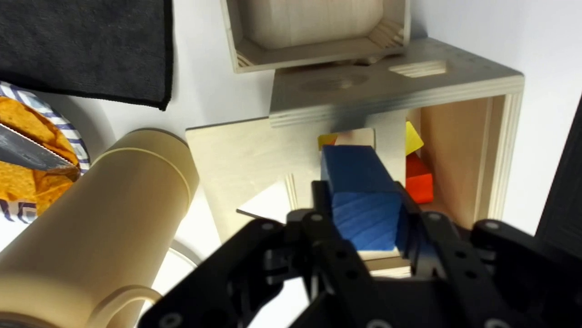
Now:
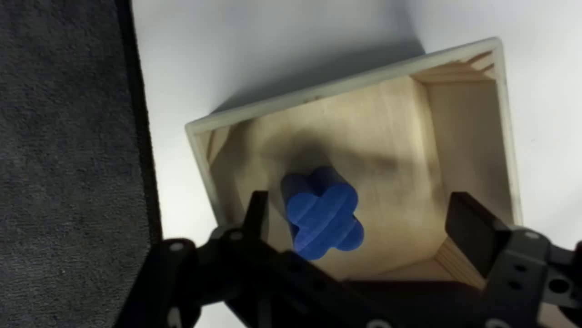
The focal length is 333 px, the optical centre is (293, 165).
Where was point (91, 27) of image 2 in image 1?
out of view
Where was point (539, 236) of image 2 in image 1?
on the gripper
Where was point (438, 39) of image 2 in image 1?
out of view
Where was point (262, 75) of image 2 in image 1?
out of view
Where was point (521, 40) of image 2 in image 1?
out of view
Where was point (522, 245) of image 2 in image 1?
on the gripper
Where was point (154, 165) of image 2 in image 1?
out of view
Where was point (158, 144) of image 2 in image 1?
out of view
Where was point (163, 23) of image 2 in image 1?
out of view
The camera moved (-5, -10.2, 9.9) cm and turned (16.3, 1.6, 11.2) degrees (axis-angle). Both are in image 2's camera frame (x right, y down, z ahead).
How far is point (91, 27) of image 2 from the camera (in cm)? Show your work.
In image 1: out of view, so can't triangulate
Depth by eye ≈ 16.6 cm
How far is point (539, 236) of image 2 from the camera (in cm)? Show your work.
In image 1: it moves with the camera, so can't triangulate
Depth by eye ≈ 11.5 cm
